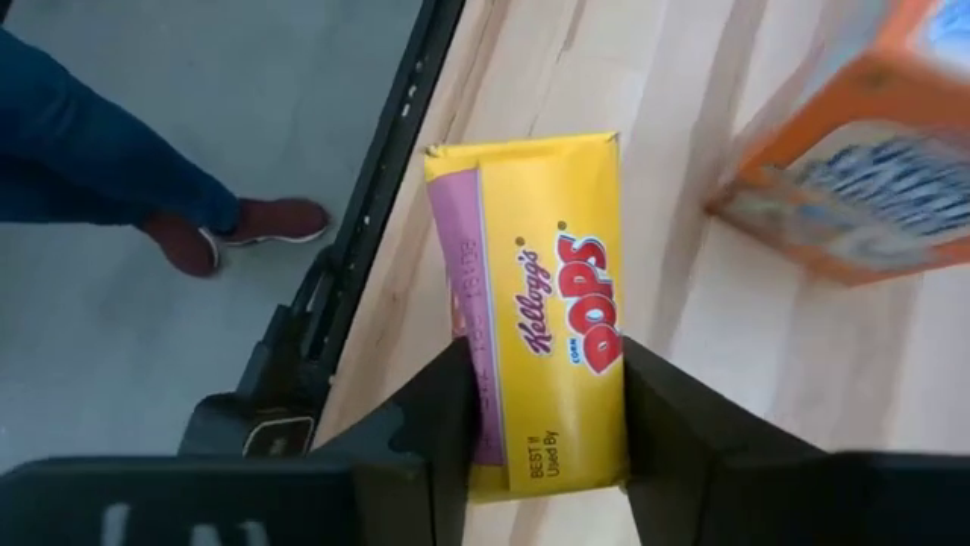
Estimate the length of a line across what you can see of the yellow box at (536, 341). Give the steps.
Physical span ≈ 5.9 cm
Opposite edges: (519, 140), (549, 494)
Span in the image = √((549 - 519)² + (494 - 140)²) = 355 px
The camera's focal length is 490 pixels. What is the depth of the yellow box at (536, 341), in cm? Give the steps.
Depth = focal length × physical span / span in the image = 490 × 5.9 / 355 = 8.1 cm
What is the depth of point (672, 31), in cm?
23.6
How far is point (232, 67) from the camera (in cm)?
119.5
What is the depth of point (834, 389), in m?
0.202
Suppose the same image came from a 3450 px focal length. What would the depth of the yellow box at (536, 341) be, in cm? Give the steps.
Depth = focal length × physical span / span in the image = 3450 × 5.9 / 355 = 57.3 cm
